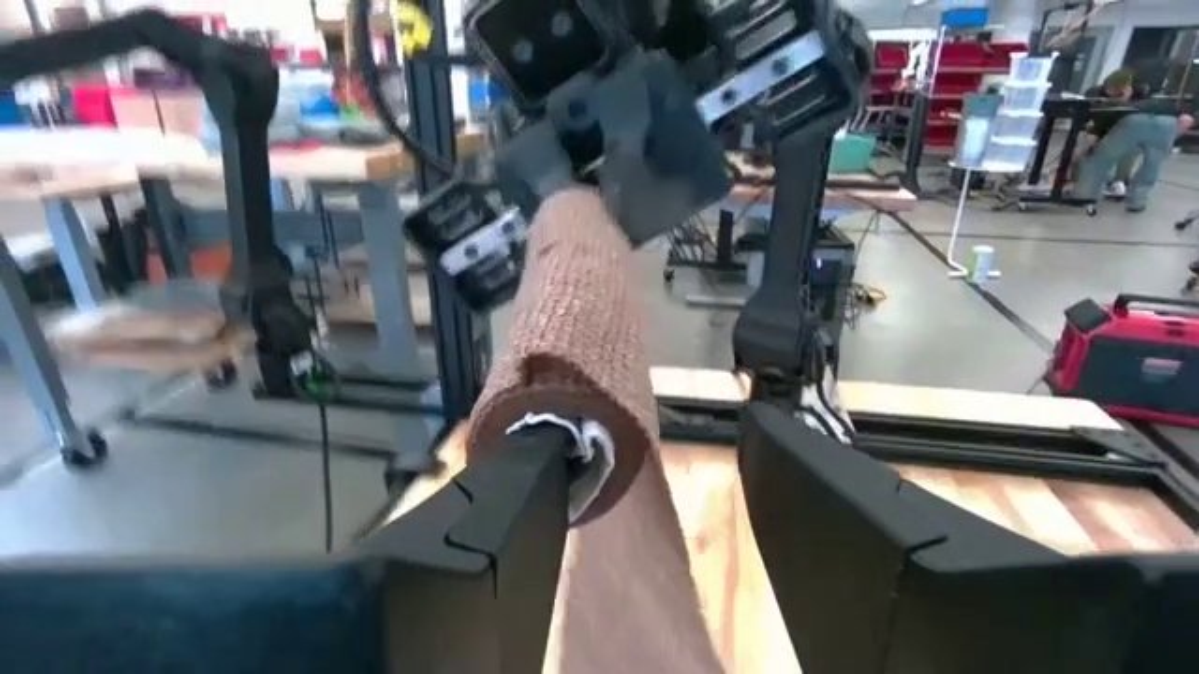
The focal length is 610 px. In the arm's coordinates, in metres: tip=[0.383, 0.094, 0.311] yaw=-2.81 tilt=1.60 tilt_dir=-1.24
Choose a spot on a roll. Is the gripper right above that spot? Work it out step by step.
Roll: at (570, 356)
Spot straight below the gripper: (656, 434)
Gap right in the image ≈ -0.016 m
Gap up in the image ≈ -0.002 m
Image right, in the arm's axes = (cos(yaw), sin(yaw)) = (cos(-2.81), sin(-2.81)) = (-0.946, -0.326)
Image up, in the arm's axes = (-sin(yaw), cos(yaw)) = (0.326, -0.946)
Move = gap right × image right + gap up × image up = -0.016 × (-0.946, -0.326) + (-0.002) × (0.326, -0.946) = (0.014, 0.007) m
Goal = tip + move = (0.383, 0.094) + (0.014, 0.007) = (0.397, 0.101) m
Length of the move = √(0.014² + 0.007²) = 0.016 m
Lined up (within 0.02 m)? 0.016 < 0.02, so yes
